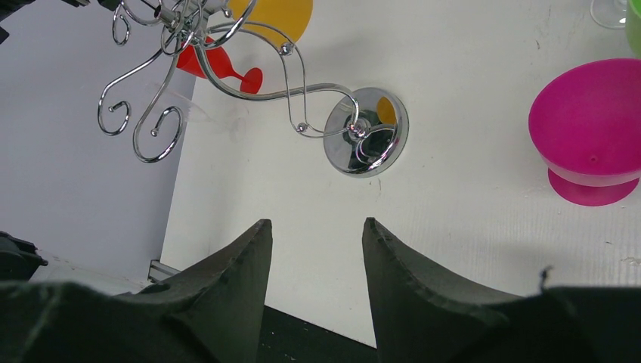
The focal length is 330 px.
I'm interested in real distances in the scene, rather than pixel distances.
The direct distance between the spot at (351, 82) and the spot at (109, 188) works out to 632 mm.
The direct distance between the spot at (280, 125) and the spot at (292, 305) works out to 342 mm.
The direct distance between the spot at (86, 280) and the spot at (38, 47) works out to 514 mm.
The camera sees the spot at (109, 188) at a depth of 781 mm.
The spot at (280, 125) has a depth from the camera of 658 mm.
